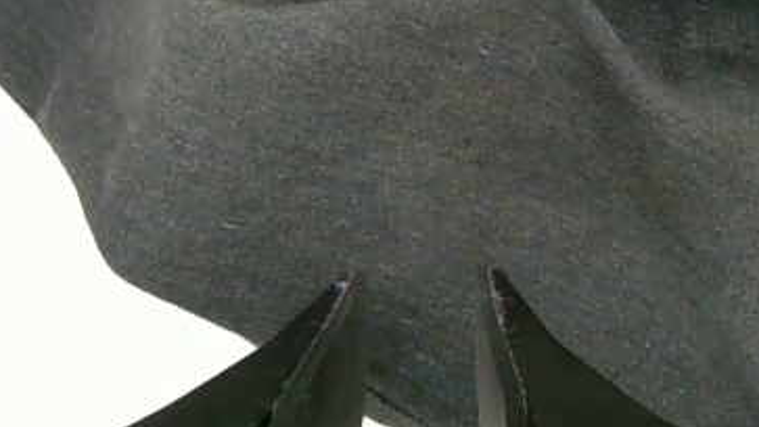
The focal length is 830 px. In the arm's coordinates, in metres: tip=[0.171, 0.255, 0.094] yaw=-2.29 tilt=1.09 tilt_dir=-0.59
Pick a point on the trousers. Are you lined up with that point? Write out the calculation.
Trousers: at (613, 97)
Where the gripper would land if lowered straight down: (461, 303)
Gap right in the picture ~ 0.034 m
Gap up in the picture ~ 0.040 m
Picture right, in the arm's axes = (cos(yaw), sin(yaw)) = (cos(-2.29), sin(-2.29)) = (-0.659, -0.752)
Picture up, in the arm's axes = (-sin(yaw), cos(yaw)) = (0.752, -0.659)
Move = gap right * picture right + gap up * picture up = 0.034 * (-0.659, -0.752) + 0.040 * (0.752, -0.659) = (0.008, -0.052) m
Target = tip + move = (0.171, 0.255) + (0.008, -0.052) = (0.179, 0.203) m
Distance to move = sqrt(0.008**2 + (-0.052)**2) = 0.053 m
Lined up (within 0.02 m)? 0.053 >= 0.02, so no
